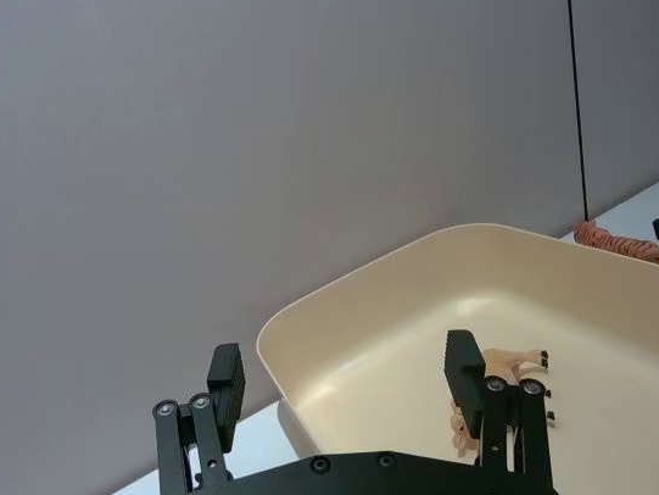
estimated depth of pixel (375, 18): 37.9 cm.
direct distance pixel (392, 179)–pixel (292, 121): 10.9 cm.
pixel (208, 26)–pixel (567, 354) distance: 35.6 cm.
nearer of pixel (274, 283) and pixel (208, 26): Pixel (208, 26).
pixel (567, 354) range from camera: 37.5 cm.
depth to pixel (392, 179): 42.7 cm.
